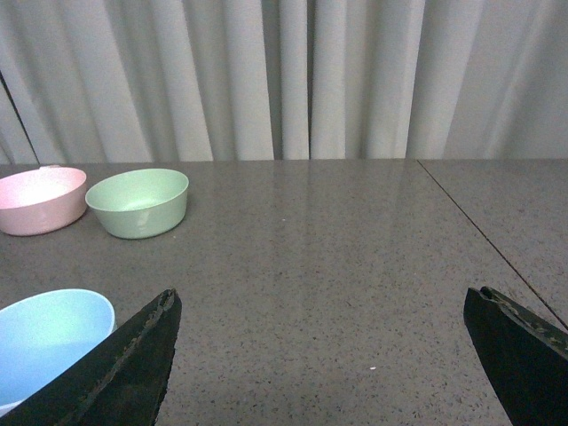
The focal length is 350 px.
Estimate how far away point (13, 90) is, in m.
0.553
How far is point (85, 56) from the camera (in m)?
0.531
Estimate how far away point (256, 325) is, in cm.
29.3
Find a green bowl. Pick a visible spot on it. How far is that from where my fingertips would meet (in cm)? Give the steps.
Where the fingertips would meet: pixel (312, 296), depth ≈ 10.0 cm
Green bowl: pixel (154, 210), depth ≈ 38.2 cm
Forward = object depth − fingertip depth = 38.2 − 10.0 = 28.2 cm
Right of the fingertips ≈ -14.9 cm
Down from the fingertips ≈ -2.9 cm
Total distance = √(forward² + right² + down²) = √(28.2² + (-14.9)² + (-2.9)²) = 32.0 cm
